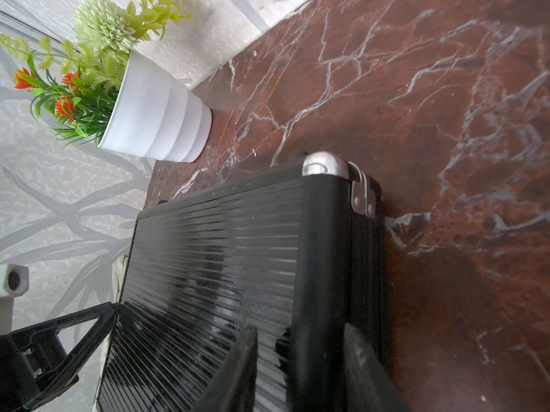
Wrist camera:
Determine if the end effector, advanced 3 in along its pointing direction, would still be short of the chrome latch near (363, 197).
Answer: Nope
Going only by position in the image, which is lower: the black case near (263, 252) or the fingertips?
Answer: The fingertips
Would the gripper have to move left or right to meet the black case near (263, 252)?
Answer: Left
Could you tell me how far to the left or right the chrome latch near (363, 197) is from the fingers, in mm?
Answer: Right: 29 mm
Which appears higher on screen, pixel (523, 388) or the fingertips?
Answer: The fingertips
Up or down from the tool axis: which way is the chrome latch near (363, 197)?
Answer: Up
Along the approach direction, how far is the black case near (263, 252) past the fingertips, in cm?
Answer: 3.1 cm
